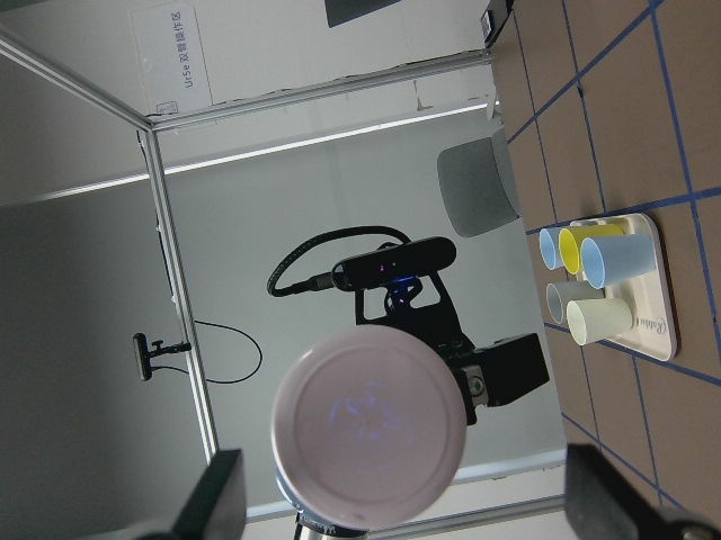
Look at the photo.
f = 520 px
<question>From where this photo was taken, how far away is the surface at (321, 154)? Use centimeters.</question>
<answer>232 cm</answer>
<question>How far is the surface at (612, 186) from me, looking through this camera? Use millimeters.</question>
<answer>845 mm</answer>
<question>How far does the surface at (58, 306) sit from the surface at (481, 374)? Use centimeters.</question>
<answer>259 cm</answer>
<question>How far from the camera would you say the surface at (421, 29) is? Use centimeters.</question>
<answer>236 cm</answer>
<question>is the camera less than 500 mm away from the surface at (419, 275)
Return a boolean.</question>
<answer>true</answer>
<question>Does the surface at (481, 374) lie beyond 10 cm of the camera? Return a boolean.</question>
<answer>true</answer>
